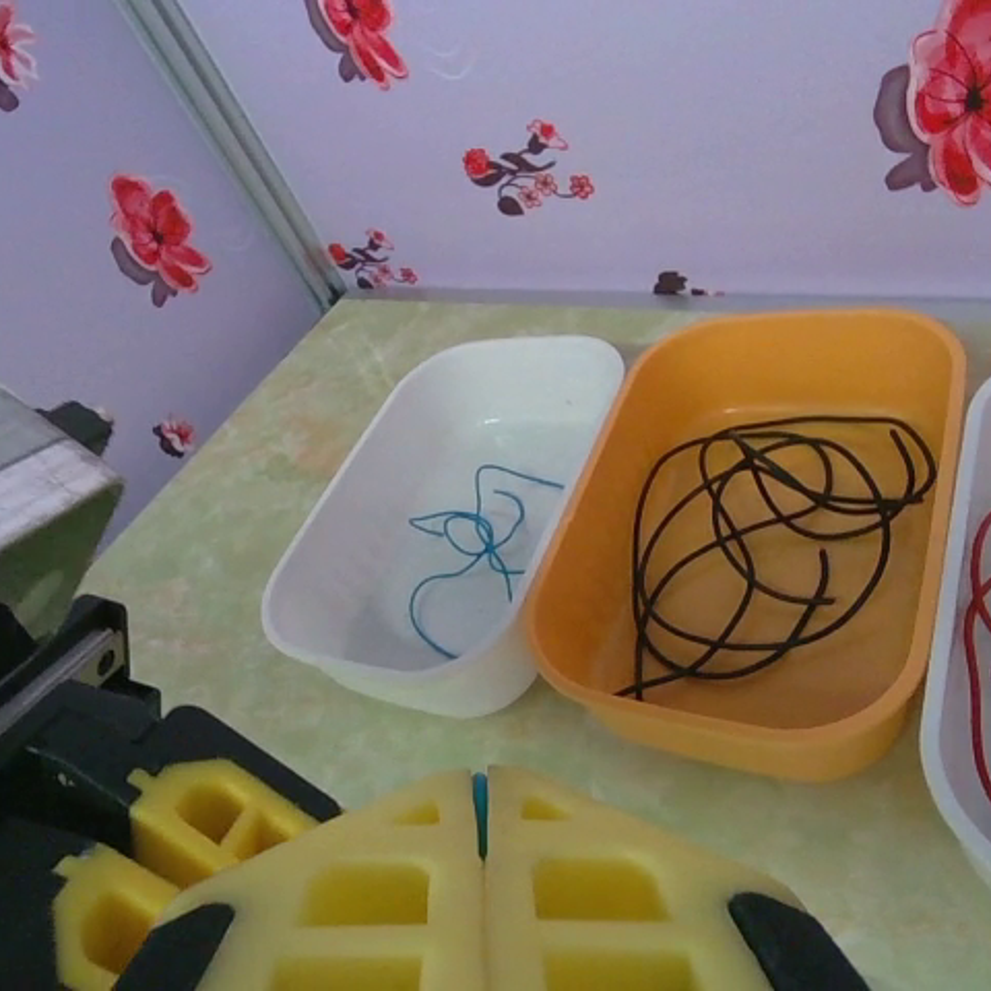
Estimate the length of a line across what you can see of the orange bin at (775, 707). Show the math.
Physical size ≈ 16.4 cm
Opposite edges: (576, 491), (941, 564)
Size in pixels = √((941 - 576)² + (564 - 491)²) = 372 px
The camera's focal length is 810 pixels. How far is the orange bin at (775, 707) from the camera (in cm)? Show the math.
Depth = focal length · physical size / size in pixels = 810 · 16.4 / 372 = 35.7 cm
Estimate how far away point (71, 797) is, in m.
0.137
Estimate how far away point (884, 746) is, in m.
0.308
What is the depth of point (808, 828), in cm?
32.0
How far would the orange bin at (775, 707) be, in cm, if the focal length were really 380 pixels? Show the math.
Depth = focal length · physical size / size in pixels = 380 · 16.4 / 372 = 16.8 cm
